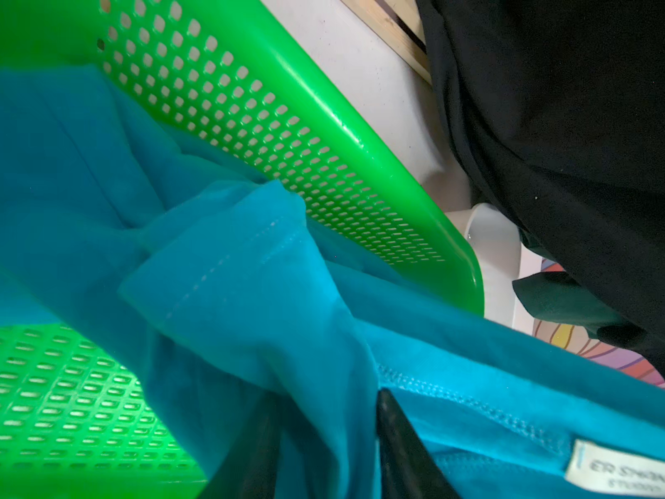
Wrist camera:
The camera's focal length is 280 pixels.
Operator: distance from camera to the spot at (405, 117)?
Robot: around 12.4 inches
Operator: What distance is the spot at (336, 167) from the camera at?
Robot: around 6.2 inches
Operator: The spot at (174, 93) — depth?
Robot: around 5.4 inches
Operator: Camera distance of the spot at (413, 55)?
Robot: around 11.4 inches
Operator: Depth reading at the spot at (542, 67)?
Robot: around 10.1 inches
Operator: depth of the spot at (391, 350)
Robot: around 4.0 inches
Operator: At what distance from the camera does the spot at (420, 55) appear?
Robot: around 11.3 inches
